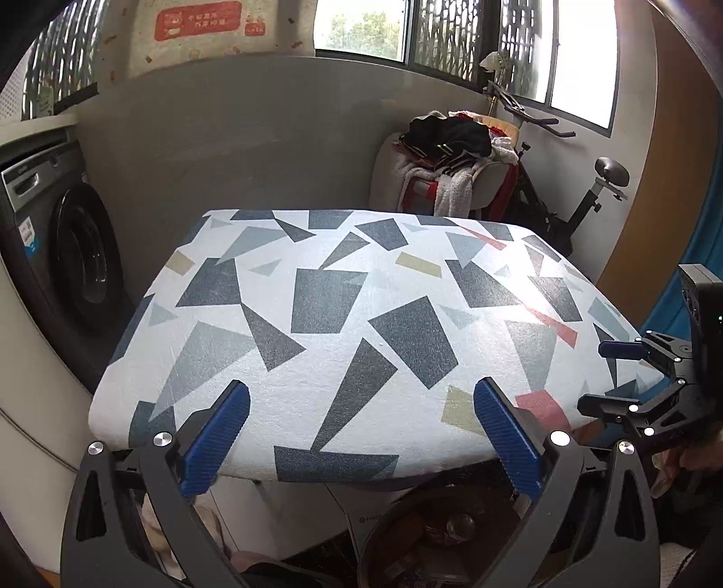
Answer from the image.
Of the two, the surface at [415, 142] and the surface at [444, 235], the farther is the surface at [415, 142].
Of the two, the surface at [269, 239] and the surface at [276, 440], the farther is the surface at [269, 239].
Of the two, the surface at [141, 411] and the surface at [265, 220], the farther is the surface at [265, 220].
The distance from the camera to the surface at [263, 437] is 24 centimetres.
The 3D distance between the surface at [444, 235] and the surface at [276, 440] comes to 54 centimetres.
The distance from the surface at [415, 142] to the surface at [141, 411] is 135 centimetres.
